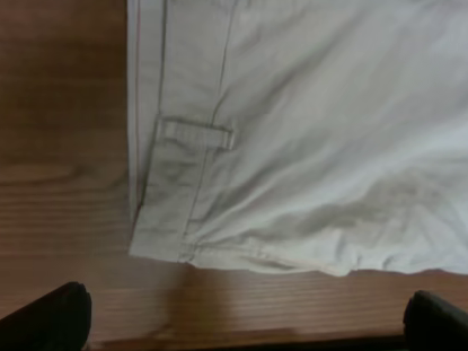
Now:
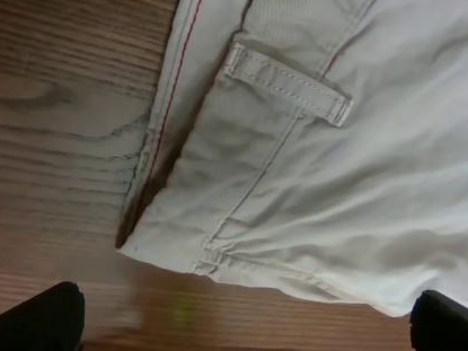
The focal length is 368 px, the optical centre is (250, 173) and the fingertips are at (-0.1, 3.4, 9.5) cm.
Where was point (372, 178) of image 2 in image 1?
[266, 175]
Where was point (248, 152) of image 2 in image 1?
[184, 176]
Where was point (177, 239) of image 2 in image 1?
[160, 238]
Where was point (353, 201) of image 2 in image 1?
[259, 191]
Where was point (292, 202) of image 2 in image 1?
[223, 201]
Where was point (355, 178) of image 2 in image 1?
[256, 177]
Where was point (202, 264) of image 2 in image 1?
[182, 254]
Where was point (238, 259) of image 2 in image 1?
[204, 246]
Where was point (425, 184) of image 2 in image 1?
[300, 171]
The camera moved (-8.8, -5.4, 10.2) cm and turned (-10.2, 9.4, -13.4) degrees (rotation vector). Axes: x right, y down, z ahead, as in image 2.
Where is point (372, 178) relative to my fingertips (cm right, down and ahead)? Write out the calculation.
Match in image 1: (266, 175)
Lens distortion: small
With the camera's turn undone = (266, 175) rotated by (10.2, -9.4, 13.4) degrees = (212, 106)
Parallax in x = 212 − 372 = -160 px
Pixels from centre = 212 − 250 = -38 px
Depth = (focal length × move right − pixels from centre × move ahead) ÷ parallax = (368 × (-8.8) − (-38) × 10.2) ÷ (-160) = (-3238.4 − (-387.6)) ÷ (-160) = -2850.8 ÷ (-160) = 17.8 cm
Right of the camera = (x − centre x) × depth ÷ focal length = (372 − 250) × 17.8 ÷ 368 = 5.9 cm
Down from the camera = (y − centre y) × depth ÷ focal length = (178 − 173) × 17.8 ÷ 368 = 0.2 cm
From the fingertips = (right, down, depth) − fingertips = (5.9, 0.2, 17.8) − (-0.1, 3.4, 9.5) = (6.0, -3.2, 8.3) cm
Between the fingers? no
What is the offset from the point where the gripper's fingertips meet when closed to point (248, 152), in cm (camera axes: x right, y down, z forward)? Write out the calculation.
Match in image 1: (184, 176)
Lens distortion: small
With the camera's turn undone = (184, 176) rotated by (10.2, -9.4, 13.4) degrees = (127, 85)
Parallax in x = 127 − 248 = -121 px
Pixels from centre = 127 − 250 = -123 px
Depth = (focal length × move right − pixels from centre × move ahead) ÷ parallax = (368 × (-8.8) − (-123) × 10.2) ÷ (-121) = (-3238.4 − (-1254.6)) ÷ (-121) = -1983.8 ÷ (-121) = 16.4 cm
Right of the camera = (x − centre x) × depth ÷ focal length = (248 − 250) × 16.4 ÷ 368 = -0.1 cm
Down from the camera = (y − centre y) × depth ÷ focal length = (152 − 173) × 16.4 ÷ 368 = -0.9 cm
From the fingertips = (right, down, depth) − fingertips = (-0.1, -0.9, 16.4) − (-0.1, 3.4, 9.5) = (0.0, -4.3, 6.9) cm
Between the fingers? no
